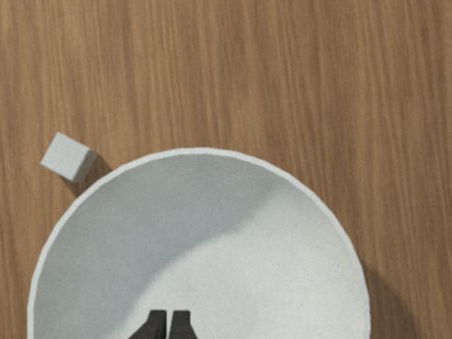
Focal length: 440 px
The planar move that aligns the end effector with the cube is 66 millimeters to the left and 50 millimeters up.
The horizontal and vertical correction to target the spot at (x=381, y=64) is 123 millimeters to the right and 108 millimeters up.
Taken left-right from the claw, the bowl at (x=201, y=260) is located 10 millimeters to the right.
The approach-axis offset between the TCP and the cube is 113 millimeters.
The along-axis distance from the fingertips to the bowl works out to 121 millimeters.
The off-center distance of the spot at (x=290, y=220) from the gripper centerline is 60 millimeters to the right.
